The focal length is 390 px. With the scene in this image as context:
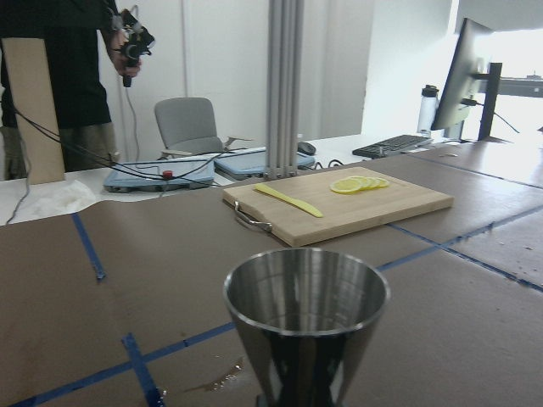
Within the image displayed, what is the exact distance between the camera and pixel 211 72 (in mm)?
2658

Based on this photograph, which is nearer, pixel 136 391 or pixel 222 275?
pixel 136 391

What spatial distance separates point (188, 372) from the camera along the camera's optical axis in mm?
321

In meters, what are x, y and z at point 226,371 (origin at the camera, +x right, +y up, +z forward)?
(-0.037, -0.136, 0.322)

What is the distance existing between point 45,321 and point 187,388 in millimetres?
175

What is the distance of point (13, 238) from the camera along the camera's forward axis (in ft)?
1.832

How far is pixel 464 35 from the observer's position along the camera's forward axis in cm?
110.8

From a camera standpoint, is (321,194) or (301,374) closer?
(301,374)

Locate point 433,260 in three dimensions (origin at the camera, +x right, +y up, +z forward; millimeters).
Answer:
(205, -70, 499)

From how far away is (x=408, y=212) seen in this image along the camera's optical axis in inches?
24.54

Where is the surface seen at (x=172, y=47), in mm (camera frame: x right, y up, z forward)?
(-621, 988, 2465)

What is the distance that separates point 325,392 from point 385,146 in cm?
145.8

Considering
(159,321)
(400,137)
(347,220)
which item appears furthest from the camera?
(400,137)

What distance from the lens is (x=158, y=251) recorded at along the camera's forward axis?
523 mm

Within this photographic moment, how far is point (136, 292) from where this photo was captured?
1.415ft

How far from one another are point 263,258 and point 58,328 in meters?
0.263

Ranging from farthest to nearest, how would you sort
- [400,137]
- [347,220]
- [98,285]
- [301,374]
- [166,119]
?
[166,119]
[400,137]
[347,220]
[98,285]
[301,374]

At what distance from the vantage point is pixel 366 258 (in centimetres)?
50.4

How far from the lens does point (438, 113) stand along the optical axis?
3.851 feet

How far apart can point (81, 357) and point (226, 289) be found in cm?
21.3

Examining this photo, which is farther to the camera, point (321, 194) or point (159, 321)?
point (321, 194)

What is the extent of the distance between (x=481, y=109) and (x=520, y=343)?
119.0 centimetres

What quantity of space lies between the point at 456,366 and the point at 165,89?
251.4 cm
